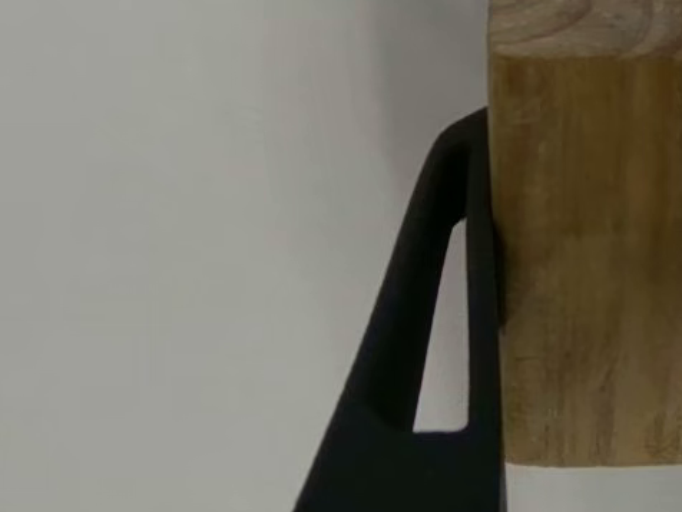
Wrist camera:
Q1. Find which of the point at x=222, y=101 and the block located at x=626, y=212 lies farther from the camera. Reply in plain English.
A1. The point at x=222, y=101 is the farther one.

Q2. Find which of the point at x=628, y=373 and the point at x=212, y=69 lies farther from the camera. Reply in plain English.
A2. The point at x=212, y=69 is the farther one.

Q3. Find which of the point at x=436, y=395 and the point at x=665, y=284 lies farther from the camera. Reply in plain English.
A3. The point at x=436, y=395 is the farther one.

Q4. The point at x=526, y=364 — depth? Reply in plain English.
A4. Roughly 115 millimetres from the viewpoint.

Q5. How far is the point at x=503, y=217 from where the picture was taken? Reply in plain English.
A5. That's 102 millimetres.

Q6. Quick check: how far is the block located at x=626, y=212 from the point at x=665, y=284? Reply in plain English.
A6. My estimate is 12 millimetres.

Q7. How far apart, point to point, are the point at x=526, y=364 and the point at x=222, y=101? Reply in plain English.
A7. About 62 millimetres.

